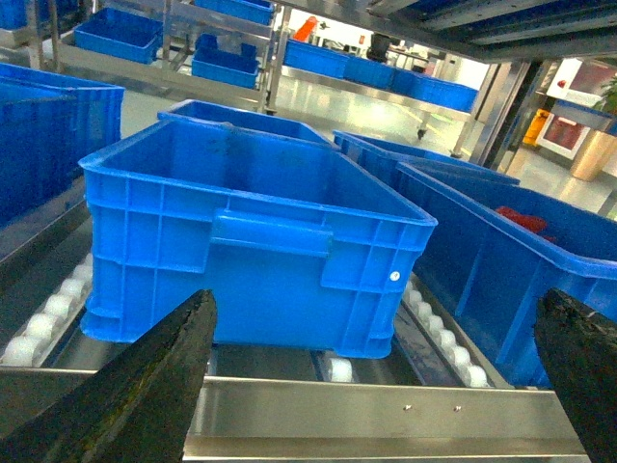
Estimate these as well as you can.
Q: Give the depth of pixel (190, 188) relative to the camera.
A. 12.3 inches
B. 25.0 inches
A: A. 12.3 inches
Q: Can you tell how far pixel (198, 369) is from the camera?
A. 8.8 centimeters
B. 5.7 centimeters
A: A. 8.8 centimeters
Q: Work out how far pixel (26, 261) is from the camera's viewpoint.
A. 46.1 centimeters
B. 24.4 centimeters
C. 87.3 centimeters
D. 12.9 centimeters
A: A. 46.1 centimeters
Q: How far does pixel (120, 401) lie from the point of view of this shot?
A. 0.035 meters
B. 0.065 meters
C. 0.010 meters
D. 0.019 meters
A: B. 0.065 meters
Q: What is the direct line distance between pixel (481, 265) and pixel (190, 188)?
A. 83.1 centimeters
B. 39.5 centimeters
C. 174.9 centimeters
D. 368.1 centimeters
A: B. 39.5 centimeters
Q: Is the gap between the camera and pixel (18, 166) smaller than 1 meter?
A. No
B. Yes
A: B. Yes
